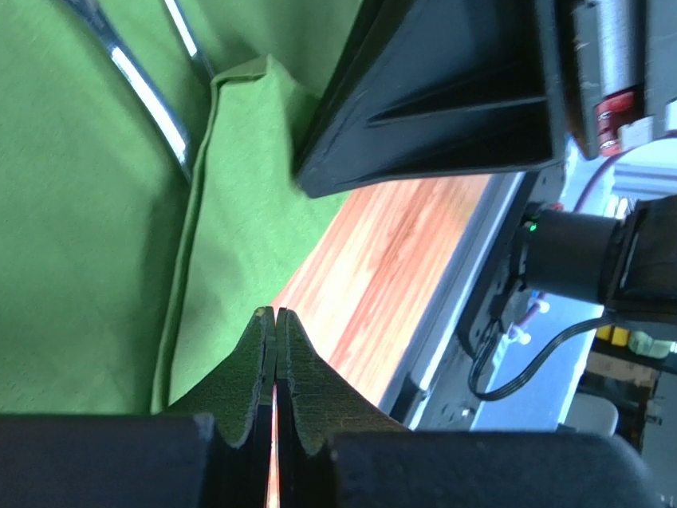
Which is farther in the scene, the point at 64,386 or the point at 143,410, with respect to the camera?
the point at 143,410

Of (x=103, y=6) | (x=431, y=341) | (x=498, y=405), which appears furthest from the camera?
(x=498, y=405)

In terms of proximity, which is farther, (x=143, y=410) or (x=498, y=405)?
(x=498, y=405)

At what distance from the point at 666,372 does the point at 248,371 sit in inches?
205.56

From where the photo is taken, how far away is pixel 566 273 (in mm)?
375

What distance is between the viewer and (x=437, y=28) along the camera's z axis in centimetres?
13.2

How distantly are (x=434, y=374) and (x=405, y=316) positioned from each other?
0.072m

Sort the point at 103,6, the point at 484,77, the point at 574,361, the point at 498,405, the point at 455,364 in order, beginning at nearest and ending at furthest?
the point at 103,6 < the point at 484,77 < the point at 455,364 < the point at 498,405 < the point at 574,361

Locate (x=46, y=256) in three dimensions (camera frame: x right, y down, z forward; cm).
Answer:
(-6.9, 0.1, 11.5)

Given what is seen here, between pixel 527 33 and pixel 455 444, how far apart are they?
4.90 inches

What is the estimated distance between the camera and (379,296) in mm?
264

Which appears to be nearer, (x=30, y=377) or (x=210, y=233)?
(x=30, y=377)

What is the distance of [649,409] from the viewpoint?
14.202 ft

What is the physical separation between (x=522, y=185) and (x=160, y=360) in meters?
0.329

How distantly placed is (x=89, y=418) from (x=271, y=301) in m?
0.159

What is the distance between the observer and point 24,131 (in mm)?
105

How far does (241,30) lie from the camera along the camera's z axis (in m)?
0.152

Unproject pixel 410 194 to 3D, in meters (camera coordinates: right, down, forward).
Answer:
(0.035, -0.030, 0.267)

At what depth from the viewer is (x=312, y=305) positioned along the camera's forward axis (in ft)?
0.708

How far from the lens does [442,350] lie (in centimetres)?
34.6

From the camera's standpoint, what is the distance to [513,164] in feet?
0.511

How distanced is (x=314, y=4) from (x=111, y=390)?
0.459 ft

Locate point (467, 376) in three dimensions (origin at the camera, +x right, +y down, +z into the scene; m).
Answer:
(0.092, 0.088, 0.385)
